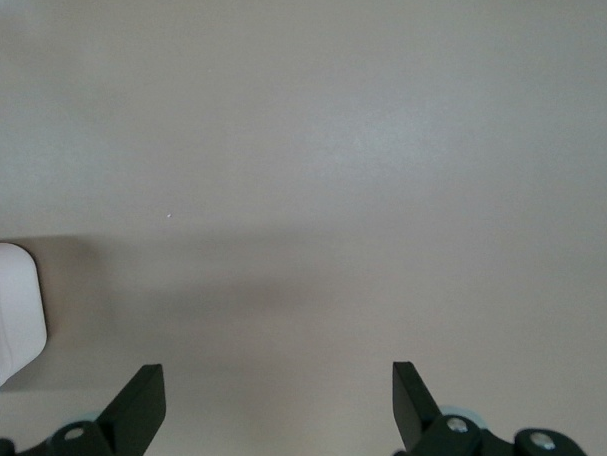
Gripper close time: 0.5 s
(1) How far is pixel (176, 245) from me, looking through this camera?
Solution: 60.6 cm
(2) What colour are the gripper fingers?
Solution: Black
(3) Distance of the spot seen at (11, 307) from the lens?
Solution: 53.9 cm
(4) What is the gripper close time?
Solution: 0.5 s
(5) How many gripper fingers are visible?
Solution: Two
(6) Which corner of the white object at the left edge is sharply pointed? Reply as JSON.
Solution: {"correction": "The white object's visible corners are rounded, not sharply pointed."}
